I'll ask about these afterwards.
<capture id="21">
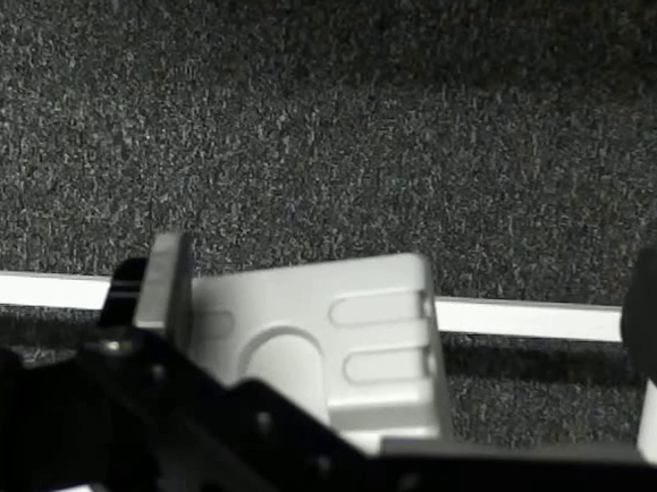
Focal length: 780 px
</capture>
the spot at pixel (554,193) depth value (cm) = 87
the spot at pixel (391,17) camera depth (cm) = 83
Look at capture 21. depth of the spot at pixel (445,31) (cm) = 83
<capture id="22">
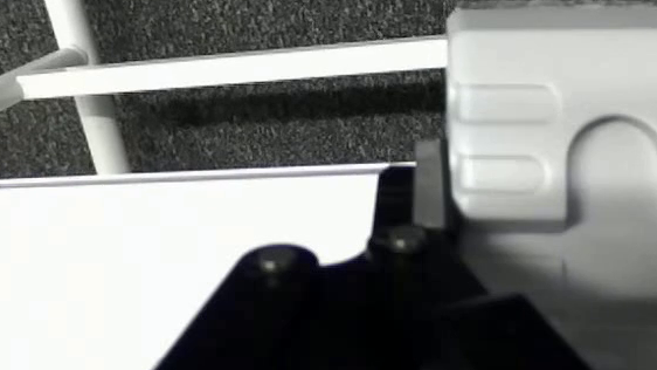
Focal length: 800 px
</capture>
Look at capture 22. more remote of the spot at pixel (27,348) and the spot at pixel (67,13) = spot at pixel (67,13)
